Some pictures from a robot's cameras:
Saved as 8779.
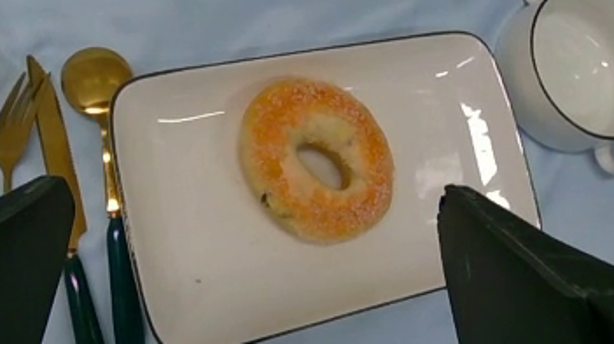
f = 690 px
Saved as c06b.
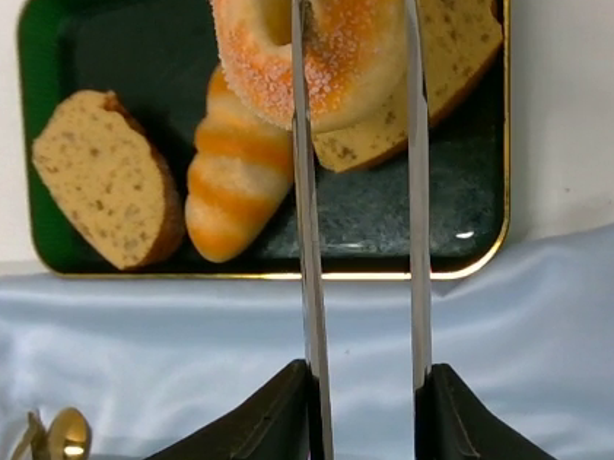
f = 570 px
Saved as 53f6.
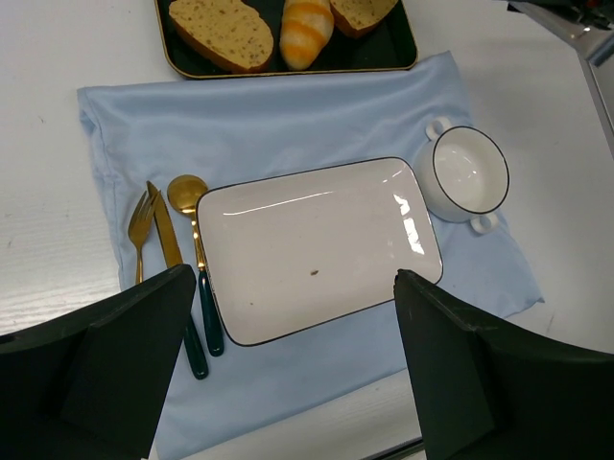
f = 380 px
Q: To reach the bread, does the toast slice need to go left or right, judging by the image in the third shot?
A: left
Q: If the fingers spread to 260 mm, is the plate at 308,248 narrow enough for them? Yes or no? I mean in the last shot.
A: yes
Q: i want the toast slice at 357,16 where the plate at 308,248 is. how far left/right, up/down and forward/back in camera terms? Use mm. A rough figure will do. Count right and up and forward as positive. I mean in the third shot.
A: -61, -283, -65
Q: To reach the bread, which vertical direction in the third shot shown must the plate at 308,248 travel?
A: up
